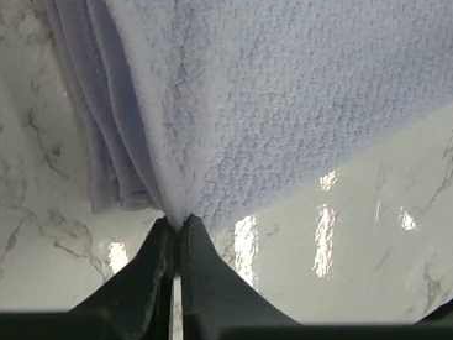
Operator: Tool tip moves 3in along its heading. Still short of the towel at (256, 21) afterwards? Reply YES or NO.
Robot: NO.
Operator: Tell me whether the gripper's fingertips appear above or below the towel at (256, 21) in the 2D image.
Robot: Below.
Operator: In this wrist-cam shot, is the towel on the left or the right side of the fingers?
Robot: Right.
